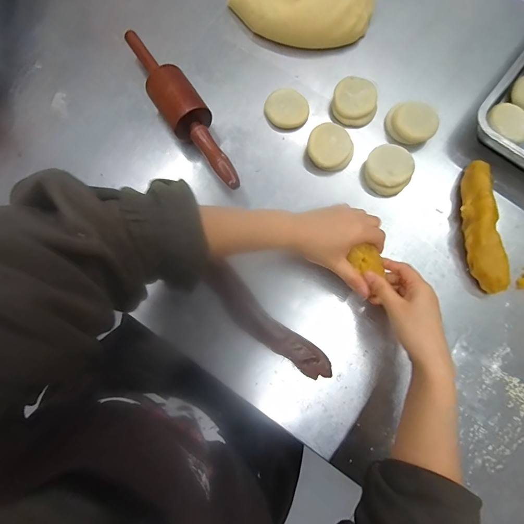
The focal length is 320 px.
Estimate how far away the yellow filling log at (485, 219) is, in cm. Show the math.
Edge pixels: (470, 163), (496, 293)
True size ~ 18.3 cm
Size in pixels = sqrt((496 - 470)**2 + (293 - 163)**2) = 133 px
Distance = focal length * true size / size in pixels = 320 * 18.3 / 133 = 44.0 cm
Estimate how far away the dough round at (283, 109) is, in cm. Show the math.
Edge pixels: (263, 109), (309, 109)
True size ~ 7.0 cm
Size in pixels = 309 - 263 = 46 px
Distance = focal length * true size / size in pixels = 320 * 7.0 / 46 = 48.7 cm
